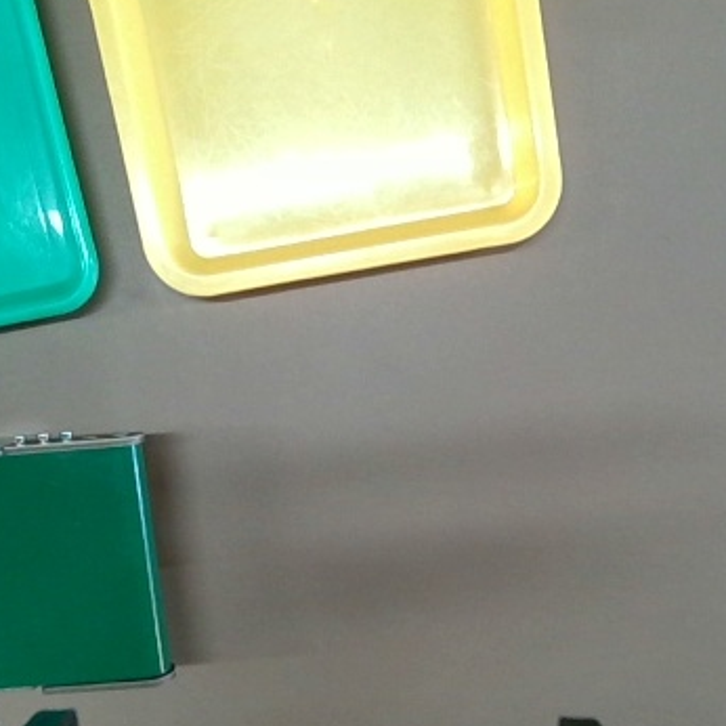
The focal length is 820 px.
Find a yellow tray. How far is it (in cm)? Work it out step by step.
Pixel: (334, 97)
Opposite edges: (118, 119), (544, 58)
Span in pixels = sqrt((544 - 118)**2 + (119 - 58)**2) = 430 px
True span ~ 26.1 cm
Depth = focal length * true span / span in pixels = 820 * 26.1 / 430 = 49.8 cm
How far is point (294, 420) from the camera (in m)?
0.550
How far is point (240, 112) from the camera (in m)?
0.513
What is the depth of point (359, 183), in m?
0.522
